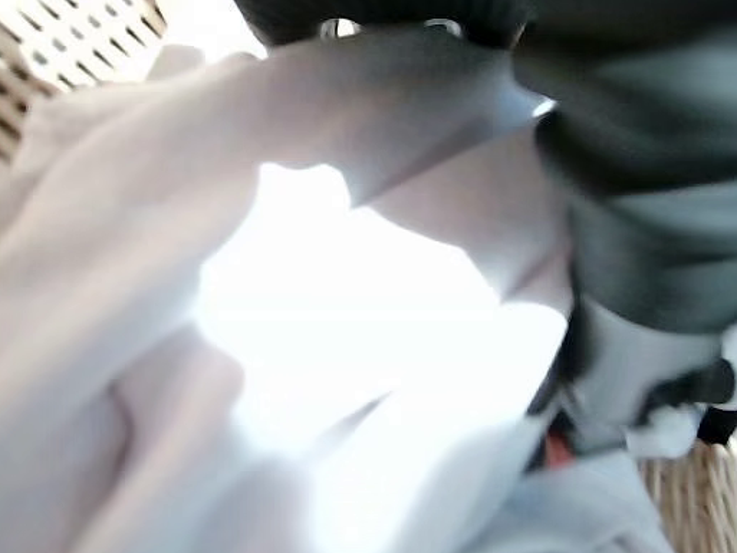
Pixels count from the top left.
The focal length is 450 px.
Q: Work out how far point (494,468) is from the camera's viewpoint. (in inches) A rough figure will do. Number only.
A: 4
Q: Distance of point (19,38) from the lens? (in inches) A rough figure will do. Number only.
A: 6
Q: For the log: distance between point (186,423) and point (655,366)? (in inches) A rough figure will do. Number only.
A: 4
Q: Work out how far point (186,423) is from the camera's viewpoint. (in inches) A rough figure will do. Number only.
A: 3
